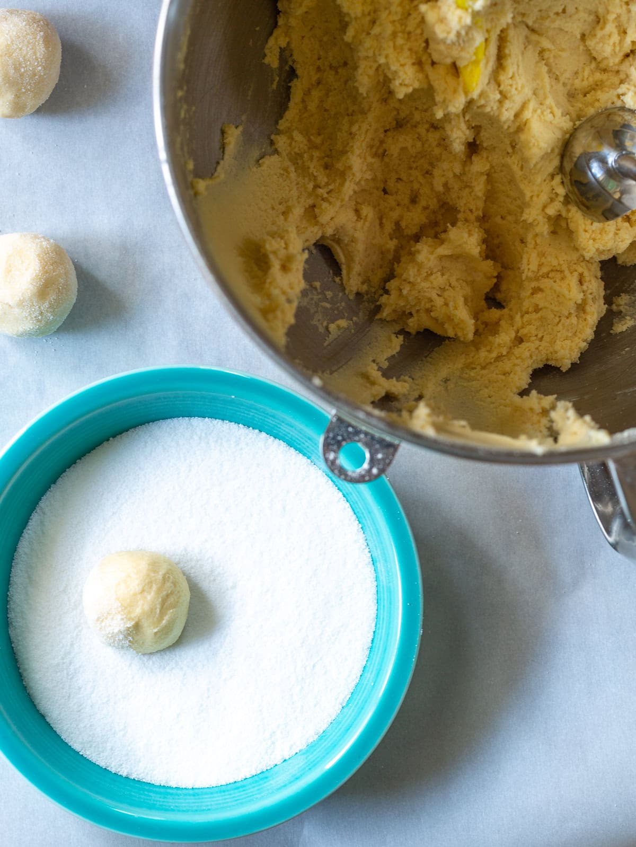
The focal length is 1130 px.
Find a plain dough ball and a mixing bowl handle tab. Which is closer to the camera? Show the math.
Plain dough ball: pixel (137, 600), depth ≈ 36.7 cm
Mixing bowl handle tab: pixel (366, 441), depth ≈ 31.0 cm
Depths: 31.0 < 36.7
Closer to the camera: mixing bowl handle tab
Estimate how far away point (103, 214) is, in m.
0.398
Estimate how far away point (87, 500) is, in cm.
38.9
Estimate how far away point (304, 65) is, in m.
0.349
